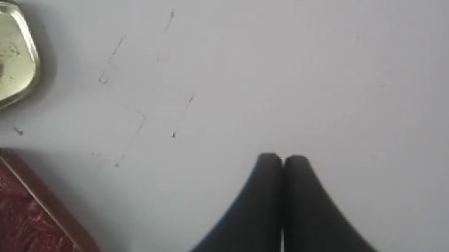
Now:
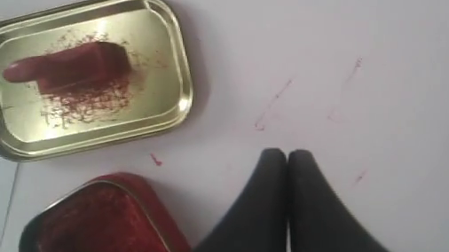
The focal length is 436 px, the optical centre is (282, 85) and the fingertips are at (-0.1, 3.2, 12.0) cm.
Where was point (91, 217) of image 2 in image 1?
out of view
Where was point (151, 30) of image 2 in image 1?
[4, 28]
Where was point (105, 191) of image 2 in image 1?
out of view
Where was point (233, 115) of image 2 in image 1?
[79, 77]
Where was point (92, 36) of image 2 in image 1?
out of view
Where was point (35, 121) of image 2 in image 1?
out of view
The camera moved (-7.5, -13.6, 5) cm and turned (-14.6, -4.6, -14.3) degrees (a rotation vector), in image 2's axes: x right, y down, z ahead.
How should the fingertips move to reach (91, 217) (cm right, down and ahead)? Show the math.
Match in image 1: out of view, so can't triangulate
Depth ≈ 25.6 cm
Right of the camera = (x − centre x) × depth / focal length = (91 − 282) × 25.6 / 436 = -11.2 cm
Down from the camera = (y − centre y) × depth / focal length = (217 − 85) × 25.6 / 436 = 7.8 cm
From the fingertips = (right, down, depth) − fingertips = (-11.2, 7.8, 25.6) − (-0.1, 3.2, 12.0) = (-11.1, 4.6, 13.6) cm
Would the fingertips close on that exact spot? no
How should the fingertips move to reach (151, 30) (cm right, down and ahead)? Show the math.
Match in image 1: (4, 28)
Lens distortion: small
Without the rotation = (4, 28) rotated by (14.6, 4.6, 14.3) degrees = (66, -153)
Disparity in y = -153 − 30 = -183 px
Pixels from centre = -153 − 85 = -238 px
Depth = (focal length × move down − pixels from centre × move ahead) / disparity = (436 × (-13.6) − (-238) × 5) / (-183) = (-5929.6 − (-1190)) / (-183) = -4739.6 / (-183) = 25.9 cm
Right of the camera = (x − centre x) × depth / focal length = (151 − 282) × 25.9 / 436 = -7.8 cm
Down from the camera = (y − centre y) × depth / focal length = (30 − 85) × 25.9 / 436 = -3.3 cm
From the fingertips = (right, down, depth) − fingertips = (-7.8, -3.3, 25.9) − (-0.1, 3.2, 12.0) = (-7.7, -6.5, 13.9) cm
Would the fingertips close on that exact spot? no
